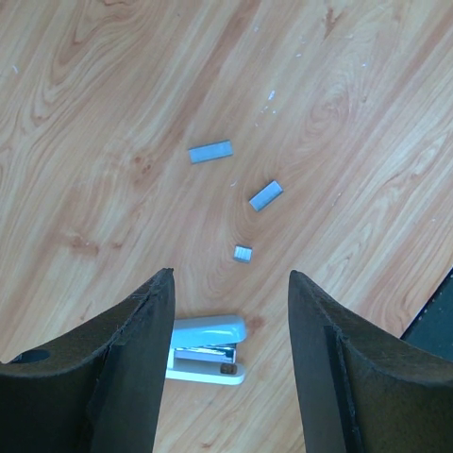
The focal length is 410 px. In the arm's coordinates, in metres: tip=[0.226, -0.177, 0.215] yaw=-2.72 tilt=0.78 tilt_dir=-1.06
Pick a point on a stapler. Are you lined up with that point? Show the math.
Stapler: at (205, 337)
Spot straight below the gripper: (251, 224)
Offset right in the picture ≈ -0.035 m
Offset up in the picture ≈ -0.094 m
Picture right, in the arm's axes = (cos(yaw), sin(yaw)) = (cos(-2.72), sin(-2.72)) = (-0.912, -0.409)
Picture up, in the arm's axes = (-sin(yaw), cos(yaw)) = (0.409, -0.912)
Move = offset right × picture right + offset up × picture up = -0.035 × (-0.912, -0.409) + (-0.094) × (0.409, -0.912) = (-0.007, 0.100) m
New position = tip + move = (0.226, -0.177) + (-0.007, 0.100) = (0.219, -0.077) m
Distance to move = √((-0.007)² + 0.100²) = 0.100 m
Lined up (within 0.02 m)? 0.100 ≥ 0.02, so no
